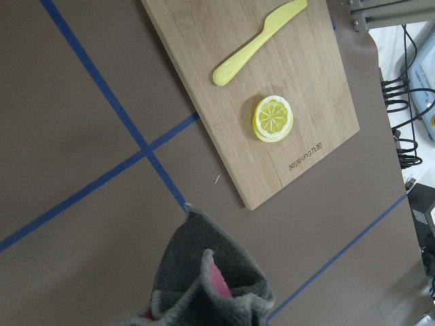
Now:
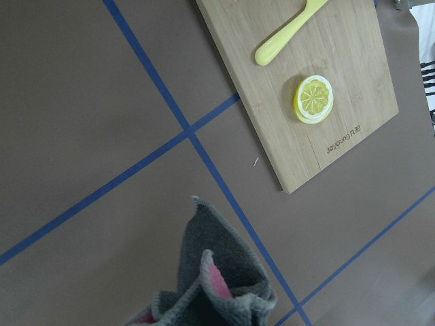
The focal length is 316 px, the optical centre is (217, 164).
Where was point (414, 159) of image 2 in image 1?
[377, 174]
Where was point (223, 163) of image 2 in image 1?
[184, 181]
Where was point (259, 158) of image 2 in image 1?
[220, 176]
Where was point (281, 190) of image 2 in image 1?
[243, 207]
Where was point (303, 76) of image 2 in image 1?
[262, 96]
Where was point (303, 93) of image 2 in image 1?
[261, 113]
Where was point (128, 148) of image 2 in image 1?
[83, 168]
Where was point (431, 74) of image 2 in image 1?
[395, 91]
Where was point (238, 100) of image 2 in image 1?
[197, 119]
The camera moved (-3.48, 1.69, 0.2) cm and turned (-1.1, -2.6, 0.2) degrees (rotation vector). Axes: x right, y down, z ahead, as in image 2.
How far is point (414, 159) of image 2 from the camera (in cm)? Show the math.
In image 1: (377, 174)
Lens distortion: small
With the camera's turn undone = (377, 174) rotated by (1.1, 2.6, -0.2) degrees = (395, 168)
Disparity in x = 395 - 414 = -19 px
Pixels from centre = 395 - 217 = 178 px
Depth = (focal length · move right - pixels from centre · move ahead) / disparity = (316 · (-3.48) - 178 · 0.2) / (-19) = (-1099.68 - 35.6) / (-19) = -1135.28 / (-19) = 59.8 cm
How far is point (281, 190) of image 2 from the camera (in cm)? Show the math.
In image 1: (243, 207)
Lens distortion: small
With the camera's turn undone = (243, 207) rotated by (1.1, 2.6, -0.2) degrees = (258, 201)
Disparity in x = 258 - 281 = -23 px
Pixels from centre = 258 - 217 = 41 px
Depth = (focal length · move right - pixels from centre · move ahead) / disparity = (316 · (-3.48) - 41 · 0.2) / (-23) = (-1099.68 - 8.2) / (-23) = -1107.88 / (-23) = 48.2 cm
